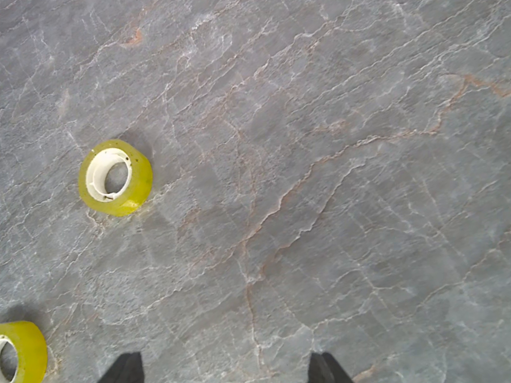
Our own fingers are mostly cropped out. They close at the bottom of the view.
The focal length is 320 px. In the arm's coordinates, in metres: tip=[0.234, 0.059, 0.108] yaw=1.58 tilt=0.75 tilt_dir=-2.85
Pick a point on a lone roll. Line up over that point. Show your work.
Lone roll: at (142, 190)
Spot straight below the gripper: (265, 329)
Gap right in the image ≈ -0.081 m
Gap up in the image ≈ 0.083 m
Image right, in the arm's axes = (cos(yaw), sin(yaw)) = (cos(1.58), sin(1.58)) = (-0.009, 1.000)
Image up, in the arm's axes = (-sin(yaw), cos(yaw)) = (-1.000, -0.009)
Move = gap right * image right + gap up * image up = -0.081 * (-0.009, 1.000) + 0.083 * (-1.000, -0.009) = (-0.082, -0.082) m
Target = tip + move = (0.234, 0.059) + (-0.082, -0.082) = (0.152, -0.023) m
Length of the move = sqrt((-0.082)^2 + (-0.082)^2) = 0.116 m
Lined up before moving (within 0.02 m)? 0.116 >= 0.02, so no
